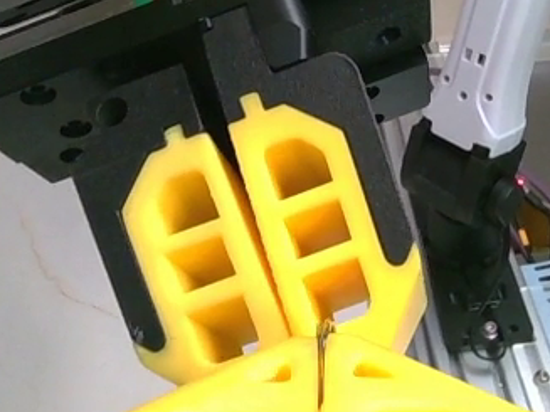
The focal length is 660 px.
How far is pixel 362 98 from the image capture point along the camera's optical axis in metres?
0.117

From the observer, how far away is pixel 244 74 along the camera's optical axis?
0.120 metres

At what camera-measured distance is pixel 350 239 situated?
124 mm

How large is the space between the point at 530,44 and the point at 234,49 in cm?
34.9

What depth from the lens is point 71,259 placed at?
0.637m

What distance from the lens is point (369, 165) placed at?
117 millimetres

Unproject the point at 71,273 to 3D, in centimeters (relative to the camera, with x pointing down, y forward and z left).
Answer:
(6.0, 62.7, 18.5)

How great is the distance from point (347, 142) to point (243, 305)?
0.113ft

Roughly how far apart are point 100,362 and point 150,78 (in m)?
0.477

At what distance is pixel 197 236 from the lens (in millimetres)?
121

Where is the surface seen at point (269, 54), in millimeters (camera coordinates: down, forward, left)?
(-28, 120, 1)

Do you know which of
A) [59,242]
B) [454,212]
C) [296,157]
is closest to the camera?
[296,157]

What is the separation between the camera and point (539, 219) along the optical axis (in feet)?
1.958

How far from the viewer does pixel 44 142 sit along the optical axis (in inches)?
5.58

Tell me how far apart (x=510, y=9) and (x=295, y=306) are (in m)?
0.344

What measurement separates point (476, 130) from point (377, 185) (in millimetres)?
354

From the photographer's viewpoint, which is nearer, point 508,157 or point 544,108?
point 508,157

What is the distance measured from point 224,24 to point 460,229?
425mm

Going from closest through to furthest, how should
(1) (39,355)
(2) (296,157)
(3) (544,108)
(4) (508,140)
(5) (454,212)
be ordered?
(2) (296,157), (4) (508,140), (5) (454,212), (1) (39,355), (3) (544,108)

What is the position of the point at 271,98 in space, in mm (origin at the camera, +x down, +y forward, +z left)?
(-20, 119, 1)

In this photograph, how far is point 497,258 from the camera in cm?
55.1

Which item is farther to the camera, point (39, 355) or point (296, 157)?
point (39, 355)
